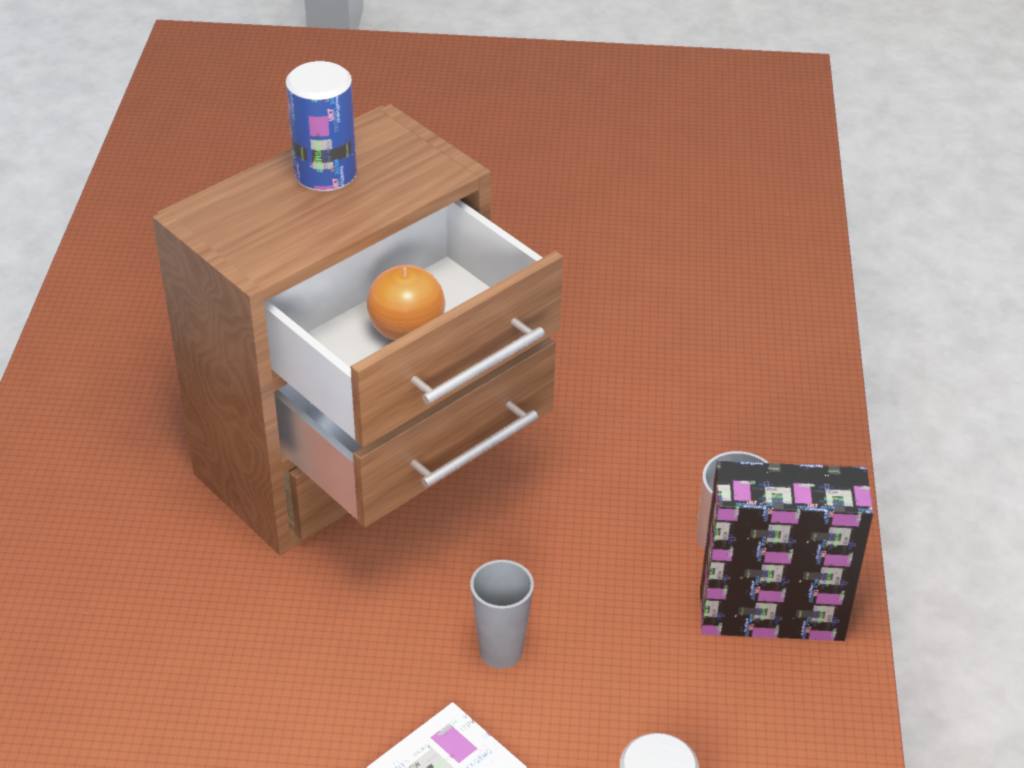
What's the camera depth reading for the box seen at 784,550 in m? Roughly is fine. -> 1.8
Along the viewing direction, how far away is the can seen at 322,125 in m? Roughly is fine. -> 1.8
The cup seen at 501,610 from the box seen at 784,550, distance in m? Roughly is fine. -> 0.3
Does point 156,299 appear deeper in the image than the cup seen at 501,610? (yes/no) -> Yes
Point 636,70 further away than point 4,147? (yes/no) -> No
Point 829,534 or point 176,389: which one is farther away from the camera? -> point 176,389
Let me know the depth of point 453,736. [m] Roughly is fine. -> 1.7
